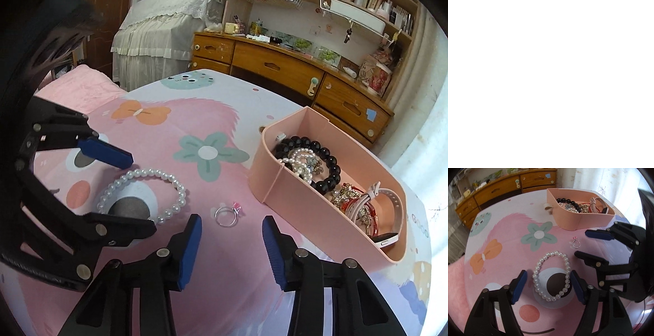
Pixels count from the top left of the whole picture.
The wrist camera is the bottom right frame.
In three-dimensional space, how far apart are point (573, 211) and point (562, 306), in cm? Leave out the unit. 20.0
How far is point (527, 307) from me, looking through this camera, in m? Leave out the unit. 0.099
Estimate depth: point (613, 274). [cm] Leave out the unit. 7.7
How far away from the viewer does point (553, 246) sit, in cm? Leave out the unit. 15.0
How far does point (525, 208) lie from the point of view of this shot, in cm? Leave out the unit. 20.8
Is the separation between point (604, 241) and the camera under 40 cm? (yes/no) yes
